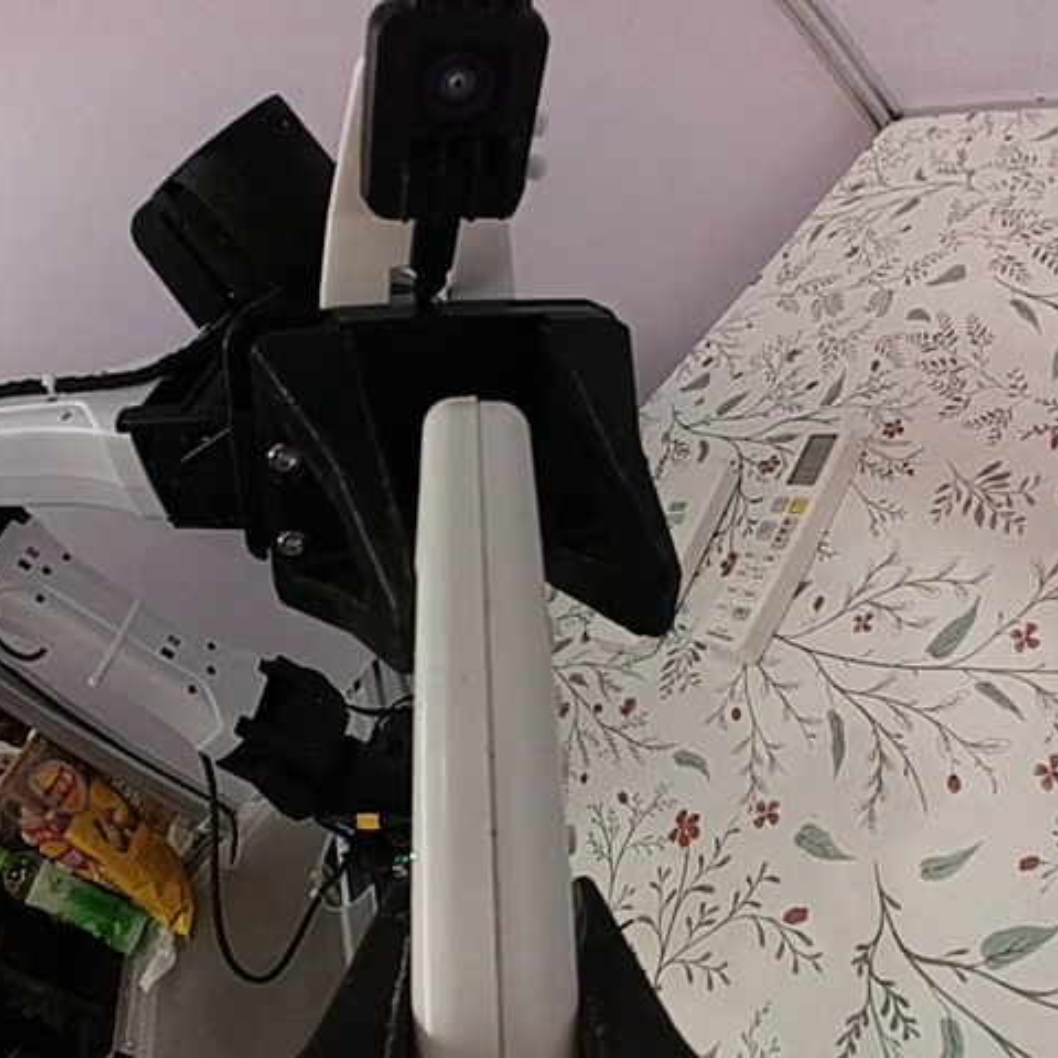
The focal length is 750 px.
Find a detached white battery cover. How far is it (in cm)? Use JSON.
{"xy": [492, 898], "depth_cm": 6.6}
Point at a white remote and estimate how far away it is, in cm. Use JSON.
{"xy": [752, 585], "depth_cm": 38.3}
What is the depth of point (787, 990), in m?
0.246
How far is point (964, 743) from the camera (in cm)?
25.4
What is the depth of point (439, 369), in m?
0.173
